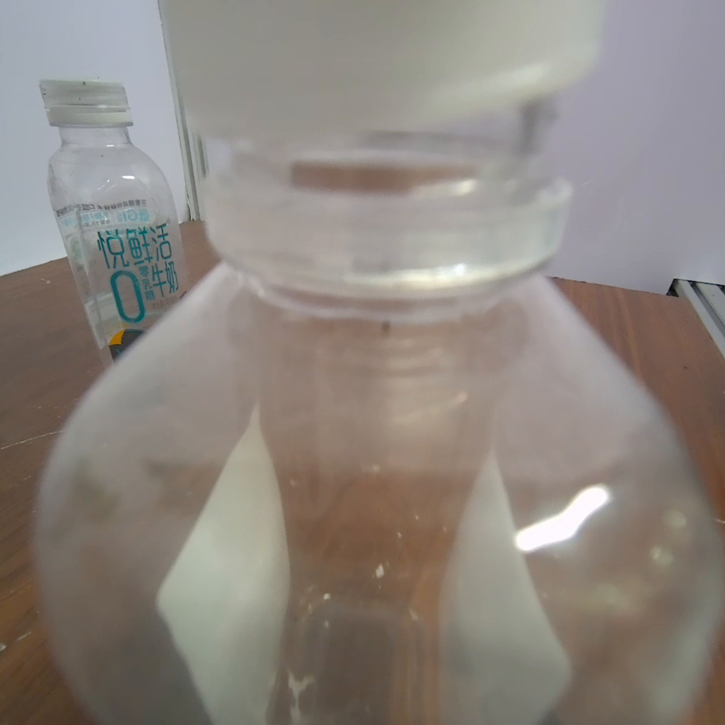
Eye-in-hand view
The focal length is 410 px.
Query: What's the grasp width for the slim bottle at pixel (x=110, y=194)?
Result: 0.063 metres.
